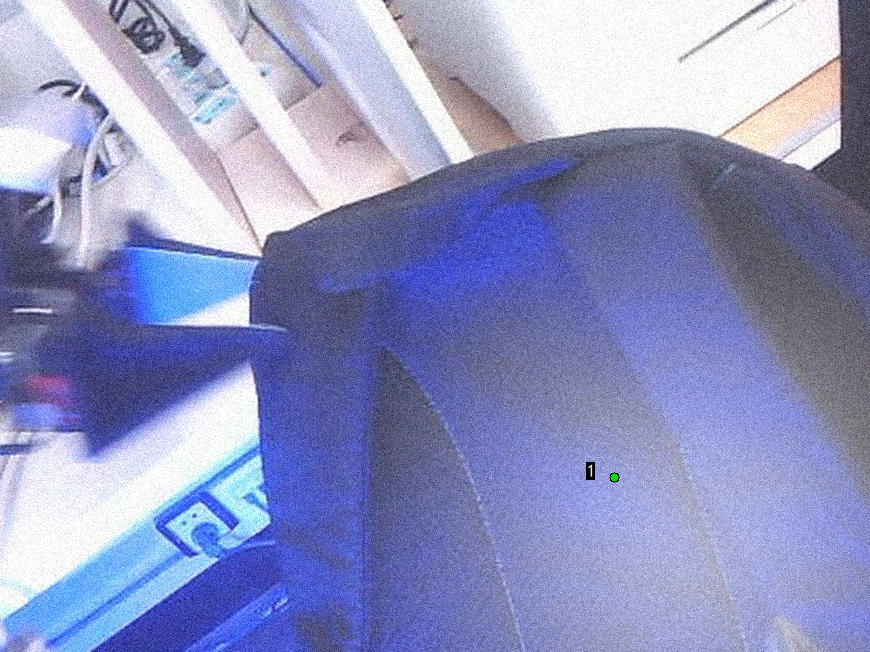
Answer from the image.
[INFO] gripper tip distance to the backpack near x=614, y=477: 12.7 inches
